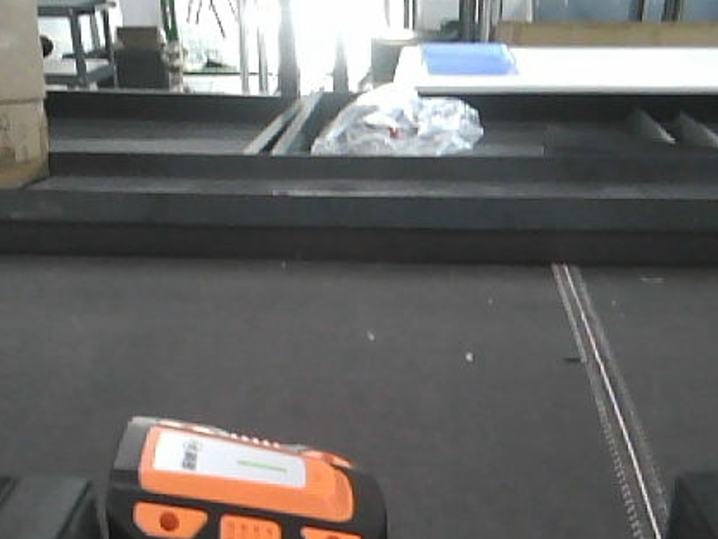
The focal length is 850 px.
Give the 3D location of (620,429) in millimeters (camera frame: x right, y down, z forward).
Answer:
(195, 119, 631)

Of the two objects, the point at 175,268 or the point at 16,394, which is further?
the point at 175,268

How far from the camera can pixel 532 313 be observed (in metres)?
0.811

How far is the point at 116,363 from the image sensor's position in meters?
0.746

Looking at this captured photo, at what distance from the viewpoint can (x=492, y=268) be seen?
91.7 centimetres

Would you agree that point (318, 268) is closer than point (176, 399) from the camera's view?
No

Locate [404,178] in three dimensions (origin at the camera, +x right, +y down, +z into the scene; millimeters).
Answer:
(62, -123, 1165)

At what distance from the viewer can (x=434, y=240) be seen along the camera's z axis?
92.7cm

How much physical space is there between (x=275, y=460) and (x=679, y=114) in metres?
1.742

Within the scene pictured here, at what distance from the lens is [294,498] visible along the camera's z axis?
306 mm

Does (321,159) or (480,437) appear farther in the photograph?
(321,159)

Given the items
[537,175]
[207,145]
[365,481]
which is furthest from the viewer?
[207,145]

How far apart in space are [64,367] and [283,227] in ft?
0.962

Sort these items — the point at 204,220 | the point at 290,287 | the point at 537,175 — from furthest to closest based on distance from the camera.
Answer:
the point at 537,175, the point at 204,220, the point at 290,287

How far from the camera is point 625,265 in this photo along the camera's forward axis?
914mm

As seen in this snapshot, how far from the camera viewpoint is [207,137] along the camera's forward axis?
5.901ft

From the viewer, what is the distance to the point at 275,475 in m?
0.311

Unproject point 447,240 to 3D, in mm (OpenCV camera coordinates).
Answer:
(96, -31, 925)

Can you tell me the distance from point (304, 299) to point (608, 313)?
0.966 feet

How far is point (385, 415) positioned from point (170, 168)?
27.04 inches

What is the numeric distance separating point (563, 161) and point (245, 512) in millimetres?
933

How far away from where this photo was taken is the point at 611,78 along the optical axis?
7.027 feet

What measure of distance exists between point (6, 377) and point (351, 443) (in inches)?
12.34
